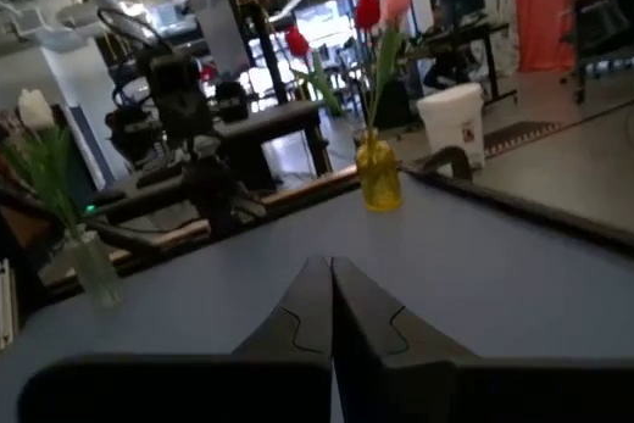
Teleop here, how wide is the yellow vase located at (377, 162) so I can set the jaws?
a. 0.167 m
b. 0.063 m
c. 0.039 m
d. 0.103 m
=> b
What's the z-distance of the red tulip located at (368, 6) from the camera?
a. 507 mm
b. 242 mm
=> a
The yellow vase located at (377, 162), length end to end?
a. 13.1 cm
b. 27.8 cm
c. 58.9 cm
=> a
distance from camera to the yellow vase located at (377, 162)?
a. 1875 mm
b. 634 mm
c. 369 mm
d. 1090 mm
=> b
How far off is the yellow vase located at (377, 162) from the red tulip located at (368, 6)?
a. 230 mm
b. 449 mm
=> a
